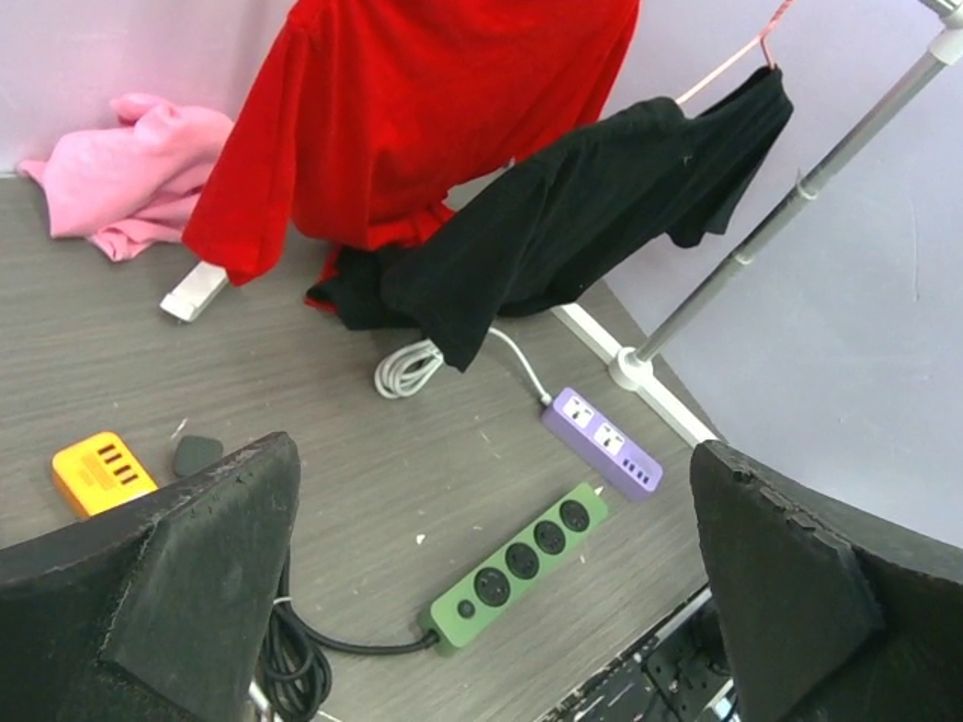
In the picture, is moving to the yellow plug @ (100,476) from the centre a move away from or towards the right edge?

away from

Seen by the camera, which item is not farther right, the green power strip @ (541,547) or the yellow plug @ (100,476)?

the yellow plug

